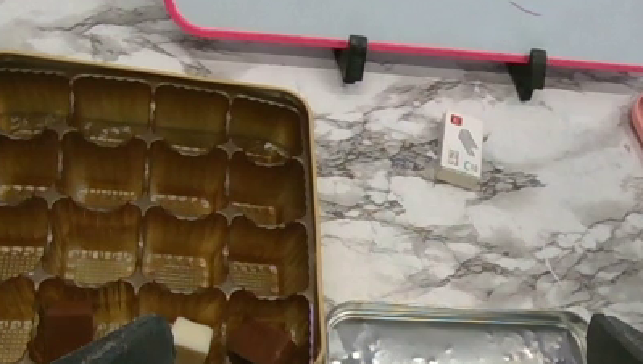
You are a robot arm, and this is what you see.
In this image, the depth of the surface at (561, 353) is roughly 44 centimeters.
In this image, the depth of the surface at (247, 8) is roughly 49 centimeters.
In this image, the depth of the surface at (295, 356) is roughly 36 centimeters.
In this image, the depth of the surface at (276, 332) is roughly 36 centimeters.
In this image, the depth of the surface at (70, 231) is roughly 38 centimeters.
In this image, the depth of the surface at (202, 82) is roughly 42 centimeters.
